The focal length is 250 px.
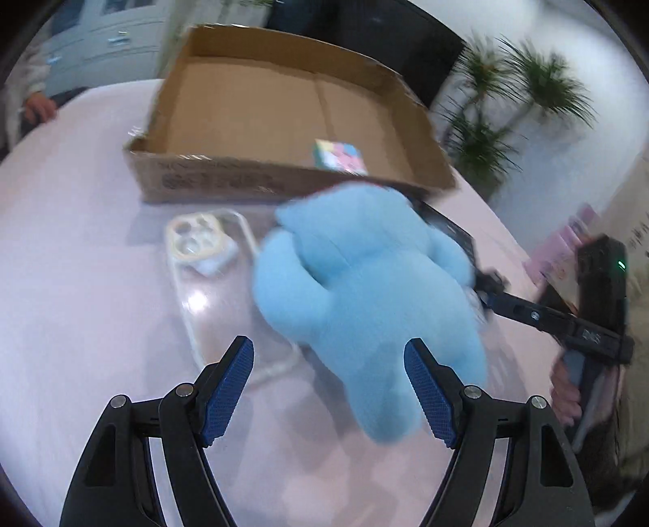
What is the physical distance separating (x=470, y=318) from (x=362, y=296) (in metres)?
0.073

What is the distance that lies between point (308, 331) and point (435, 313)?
73mm

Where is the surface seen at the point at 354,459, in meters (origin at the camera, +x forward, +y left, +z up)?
(0.151, -0.022, -0.140)

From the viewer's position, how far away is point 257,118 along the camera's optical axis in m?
0.306

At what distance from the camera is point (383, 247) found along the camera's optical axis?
151mm

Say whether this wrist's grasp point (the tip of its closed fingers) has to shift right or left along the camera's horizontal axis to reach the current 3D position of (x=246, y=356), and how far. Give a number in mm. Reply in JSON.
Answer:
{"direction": "left", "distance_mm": 34}

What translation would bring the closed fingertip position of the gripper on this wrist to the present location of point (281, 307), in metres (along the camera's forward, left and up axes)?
(0.007, 0.025, 0.017)

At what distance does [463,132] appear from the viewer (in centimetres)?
118.3

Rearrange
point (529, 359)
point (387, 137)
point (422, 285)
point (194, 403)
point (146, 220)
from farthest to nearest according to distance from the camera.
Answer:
point (387, 137)
point (529, 359)
point (146, 220)
point (422, 285)
point (194, 403)

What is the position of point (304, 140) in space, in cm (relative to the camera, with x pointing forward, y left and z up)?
(32.6, 3.2, 19.6)

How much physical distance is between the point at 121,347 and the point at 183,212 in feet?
0.504

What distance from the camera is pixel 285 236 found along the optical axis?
6.27 inches

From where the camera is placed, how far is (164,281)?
0.185 m

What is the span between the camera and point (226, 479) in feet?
0.372

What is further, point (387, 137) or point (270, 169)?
point (387, 137)

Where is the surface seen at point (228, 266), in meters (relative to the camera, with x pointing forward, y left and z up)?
(0.217, 0.090, 0.008)

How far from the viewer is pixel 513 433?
0.051 meters

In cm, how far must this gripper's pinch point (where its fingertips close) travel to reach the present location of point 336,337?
0.8

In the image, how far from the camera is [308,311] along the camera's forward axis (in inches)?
5.44

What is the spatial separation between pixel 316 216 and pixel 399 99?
45.6 cm

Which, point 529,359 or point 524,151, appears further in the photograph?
point 524,151

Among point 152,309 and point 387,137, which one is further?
point 387,137

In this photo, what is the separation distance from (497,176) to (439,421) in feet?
5.786

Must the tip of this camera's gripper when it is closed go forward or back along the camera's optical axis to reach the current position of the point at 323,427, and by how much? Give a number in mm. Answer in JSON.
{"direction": "forward", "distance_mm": 32}

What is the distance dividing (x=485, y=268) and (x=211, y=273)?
0.450 m

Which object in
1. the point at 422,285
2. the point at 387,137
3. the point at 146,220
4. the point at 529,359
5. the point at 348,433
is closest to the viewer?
the point at 422,285

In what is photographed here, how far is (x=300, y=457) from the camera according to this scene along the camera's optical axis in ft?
0.465
